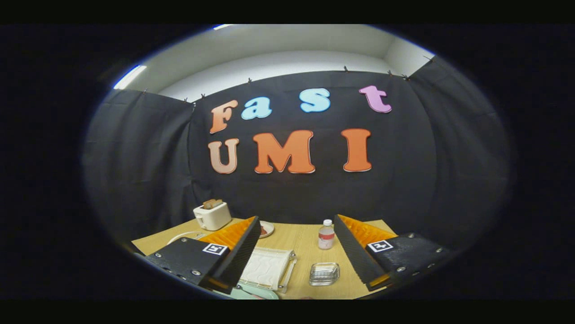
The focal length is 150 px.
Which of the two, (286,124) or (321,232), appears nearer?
(321,232)

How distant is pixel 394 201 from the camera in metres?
0.615

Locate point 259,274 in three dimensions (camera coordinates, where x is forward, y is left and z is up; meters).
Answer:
(0.359, 0.108, -0.411)

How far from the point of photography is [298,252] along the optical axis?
51.7 cm

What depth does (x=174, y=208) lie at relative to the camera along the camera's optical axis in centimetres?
80.6

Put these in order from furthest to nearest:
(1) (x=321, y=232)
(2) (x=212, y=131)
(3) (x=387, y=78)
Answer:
(2) (x=212, y=131) > (3) (x=387, y=78) > (1) (x=321, y=232)

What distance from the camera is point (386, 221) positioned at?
62.7 cm

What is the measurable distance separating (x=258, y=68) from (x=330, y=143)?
924 millimetres

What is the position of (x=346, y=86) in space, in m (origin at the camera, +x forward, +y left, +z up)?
(0.641, -0.295, 0.506)

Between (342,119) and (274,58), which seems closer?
(342,119)

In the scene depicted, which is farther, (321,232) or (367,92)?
(367,92)

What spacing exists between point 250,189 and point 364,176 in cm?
61.0

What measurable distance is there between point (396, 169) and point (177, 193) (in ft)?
4.659

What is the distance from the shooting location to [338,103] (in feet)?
2.168

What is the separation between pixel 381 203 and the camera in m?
0.637

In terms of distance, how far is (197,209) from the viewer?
64.1cm

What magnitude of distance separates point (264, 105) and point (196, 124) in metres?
0.578

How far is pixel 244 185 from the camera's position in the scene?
0.813 metres

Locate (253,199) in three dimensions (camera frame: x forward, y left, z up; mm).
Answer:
(800, 216, -206)

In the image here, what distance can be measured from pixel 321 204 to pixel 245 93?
2.872 feet

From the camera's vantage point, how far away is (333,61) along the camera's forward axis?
75.7 cm

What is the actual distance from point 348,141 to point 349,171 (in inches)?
6.58

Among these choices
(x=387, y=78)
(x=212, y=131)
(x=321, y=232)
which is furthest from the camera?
(x=212, y=131)
